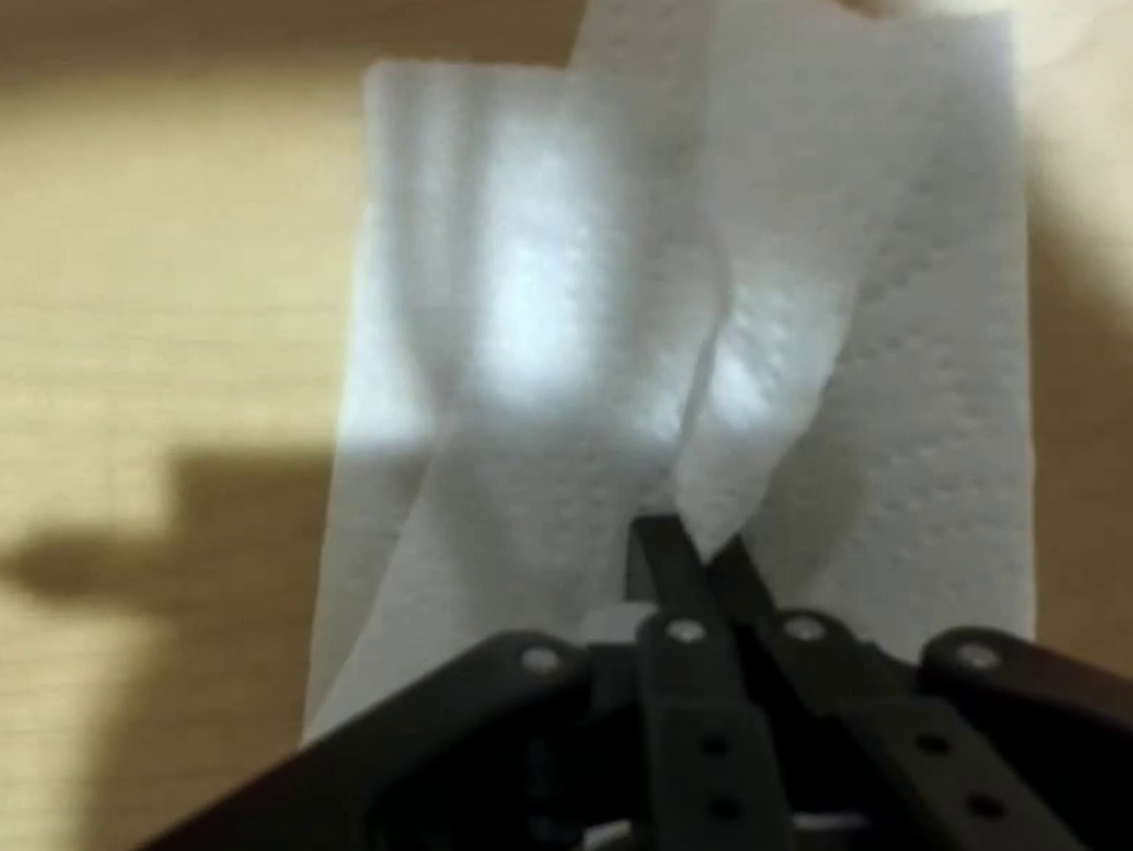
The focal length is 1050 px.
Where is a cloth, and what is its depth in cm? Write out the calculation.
Location: (641, 332)
Edges: (346, 359), (1027, 339)
Size in pixels = √((1027 − 346)² + (359 − 339)²) = 681 px
Real size ≈ 10.7 cm
Depth = focal length × real size / size in pixels = 1050 × 10.7 / 681 = 16.5 cm
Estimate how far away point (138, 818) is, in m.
0.191
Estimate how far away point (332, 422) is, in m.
0.178
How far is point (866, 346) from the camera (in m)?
0.164
